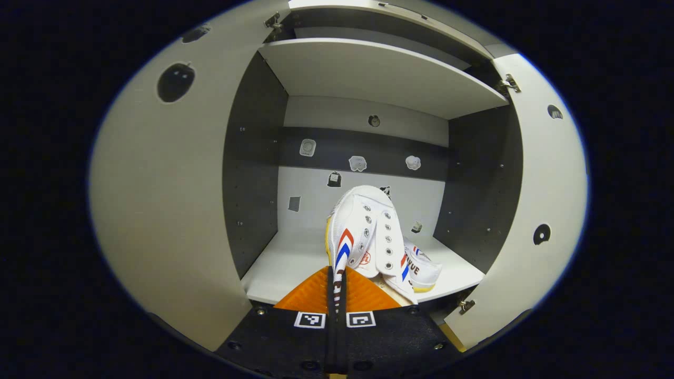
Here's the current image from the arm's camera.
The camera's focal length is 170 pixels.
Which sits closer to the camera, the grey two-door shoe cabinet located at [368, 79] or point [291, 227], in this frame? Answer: grey two-door shoe cabinet located at [368, 79]
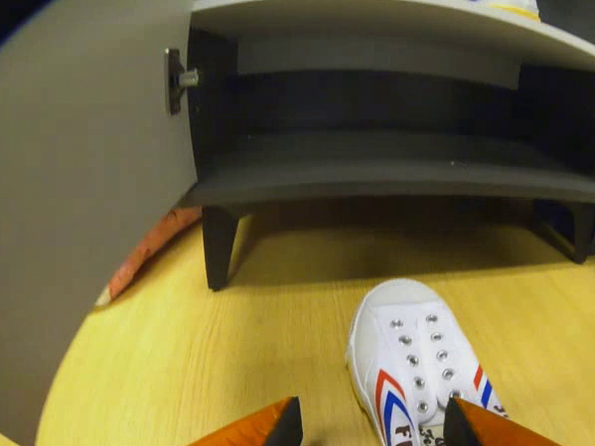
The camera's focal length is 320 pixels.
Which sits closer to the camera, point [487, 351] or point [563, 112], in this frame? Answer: point [487, 351]
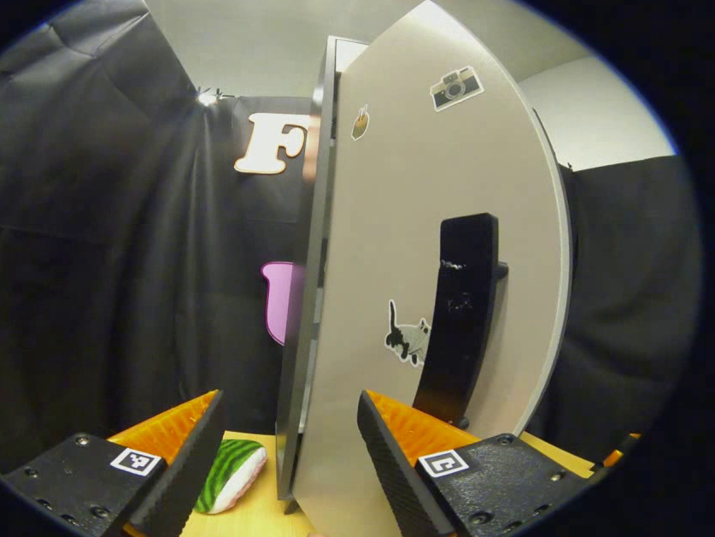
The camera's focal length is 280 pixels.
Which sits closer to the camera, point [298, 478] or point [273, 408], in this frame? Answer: point [298, 478]
